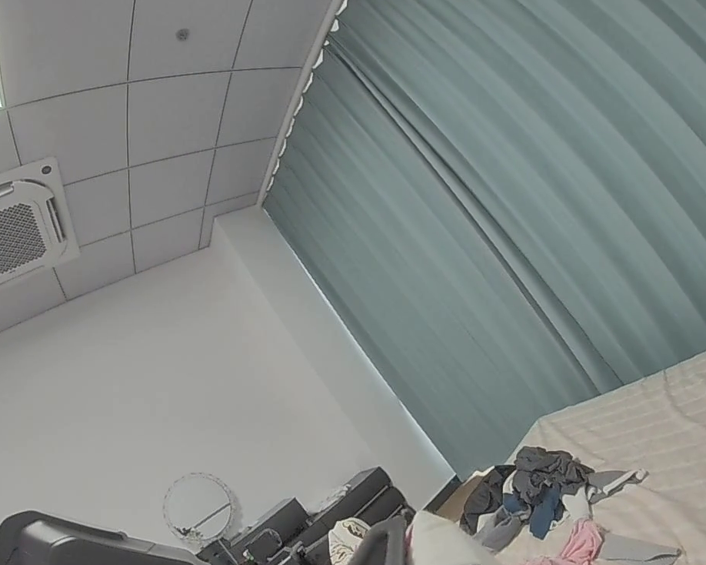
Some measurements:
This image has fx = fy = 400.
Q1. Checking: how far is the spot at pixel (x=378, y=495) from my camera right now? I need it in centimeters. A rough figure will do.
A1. Roughly 264 cm.

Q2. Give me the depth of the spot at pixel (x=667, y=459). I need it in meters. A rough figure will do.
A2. It's 0.77 m away.

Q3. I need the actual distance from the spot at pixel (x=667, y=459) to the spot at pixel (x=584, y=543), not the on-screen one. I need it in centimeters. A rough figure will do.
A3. The distance is about 33 cm.

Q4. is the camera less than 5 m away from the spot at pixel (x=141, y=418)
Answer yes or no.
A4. yes

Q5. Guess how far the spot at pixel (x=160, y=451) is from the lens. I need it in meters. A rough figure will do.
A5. Approximately 2.57 m.

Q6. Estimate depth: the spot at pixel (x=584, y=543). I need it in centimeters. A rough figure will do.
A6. Somewhere near 69 cm.

